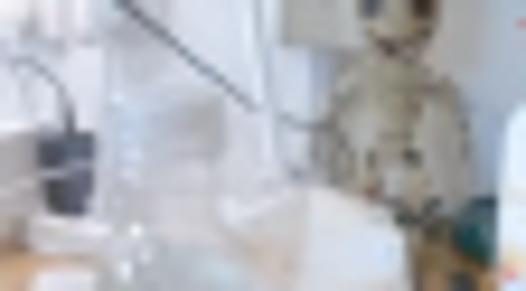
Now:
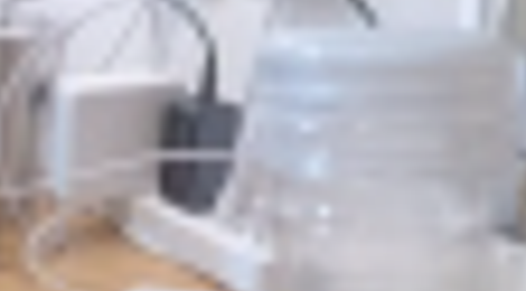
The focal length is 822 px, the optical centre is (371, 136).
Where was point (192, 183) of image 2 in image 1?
[69, 195]
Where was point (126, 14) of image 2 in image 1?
out of view
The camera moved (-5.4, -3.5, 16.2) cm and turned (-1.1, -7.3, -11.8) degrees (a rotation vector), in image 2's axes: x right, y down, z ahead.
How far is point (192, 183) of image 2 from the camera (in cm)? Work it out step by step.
Same point in image 1: (69, 195)
Lens distortion: too large to triangulate
Depth by eye ≈ 50.3 cm
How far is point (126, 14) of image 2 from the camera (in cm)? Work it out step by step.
Same point in image 1: out of view, so can't triangulate
Depth by eye ≈ 57.1 cm
